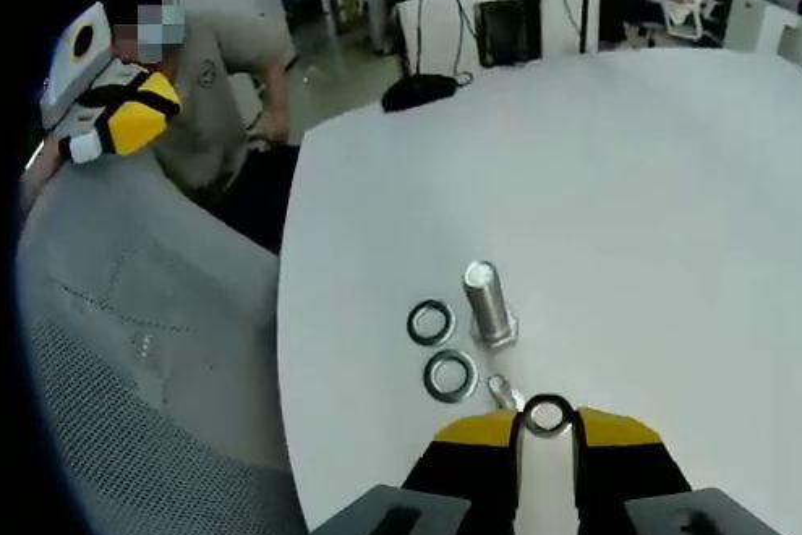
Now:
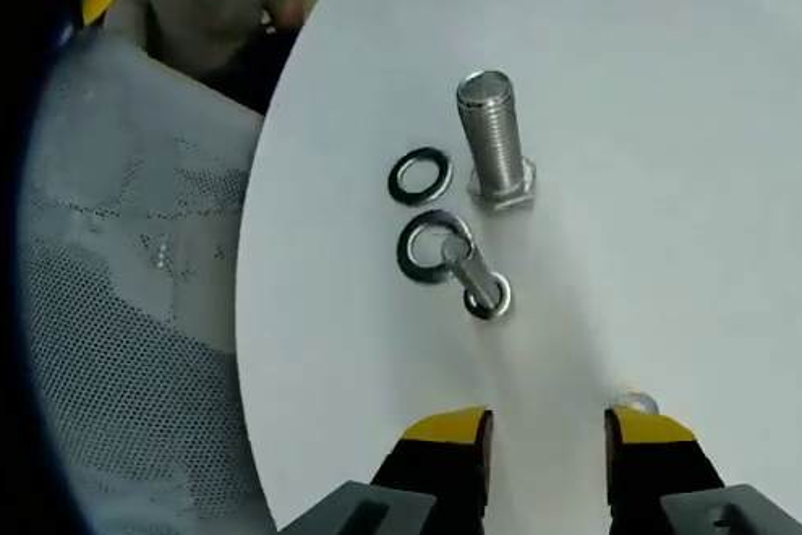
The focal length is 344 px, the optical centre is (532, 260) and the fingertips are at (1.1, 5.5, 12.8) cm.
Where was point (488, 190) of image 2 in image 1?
[485, 334]
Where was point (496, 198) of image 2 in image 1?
[492, 339]
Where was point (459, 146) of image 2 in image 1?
[458, 300]
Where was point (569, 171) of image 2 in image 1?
[544, 299]
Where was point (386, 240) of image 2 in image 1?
[412, 373]
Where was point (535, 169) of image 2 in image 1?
[517, 319]
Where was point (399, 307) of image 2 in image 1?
[428, 419]
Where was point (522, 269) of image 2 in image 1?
[518, 386]
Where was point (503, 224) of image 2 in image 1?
[499, 357]
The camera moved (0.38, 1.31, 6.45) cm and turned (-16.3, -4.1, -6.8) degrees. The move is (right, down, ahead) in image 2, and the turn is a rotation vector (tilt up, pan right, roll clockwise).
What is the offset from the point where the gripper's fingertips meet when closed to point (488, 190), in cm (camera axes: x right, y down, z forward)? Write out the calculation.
Same point in image 1: (485, 334)
Lens distortion: too large to triangulate
Depth: about 14.4 cm
Right of the camera = (x - centre x) * depth / focal length = (488 - 532) * 14.4 / 344 = -1.8 cm
Down from the camera = (y - centre y) * depth / focal length = (190 - 260) * 14.4 / 344 = -2.9 cm
Offset = (right, down, depth) - fingertips = (-1.8, -2.9, 14.4) - (1.1, 5.5, 12.8) = (-2.9, -8.4, 1.6) cm
Would the fingertips close on that exact spot? no
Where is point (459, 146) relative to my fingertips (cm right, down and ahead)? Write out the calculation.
Same point in image 1: (458, 300)
Lens distortion: too large to triangulate
Depth: about 17.2 cm
Right of the camera: about -3.9 cm
Down from the camera: about -6.0 cm
Offset = (right, down, depth) - fingertips = (-3.9, -6.0, 17.2) - (1.1, 5.5, 12.8) = (-5.0, -11.5, 4.4) cm
Would the fingertips close on that exact spot? no
